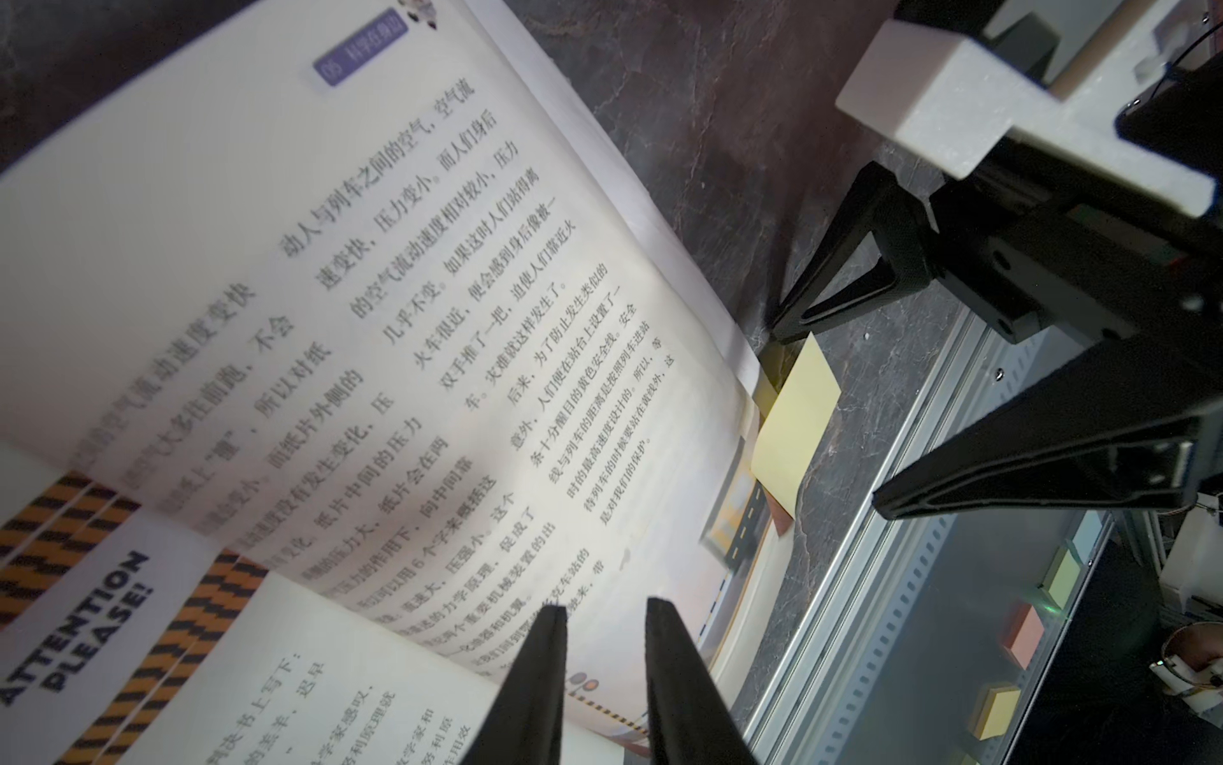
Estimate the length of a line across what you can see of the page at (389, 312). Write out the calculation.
Actual size ≈ 14.2 cm
Edge pixels: (265, 566), (509, 69)
Apparent size = √((509 - 265)² + (566 - 69)²) = 554 px
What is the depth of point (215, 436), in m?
0.091
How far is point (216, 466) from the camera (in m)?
0.093
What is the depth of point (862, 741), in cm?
34.7
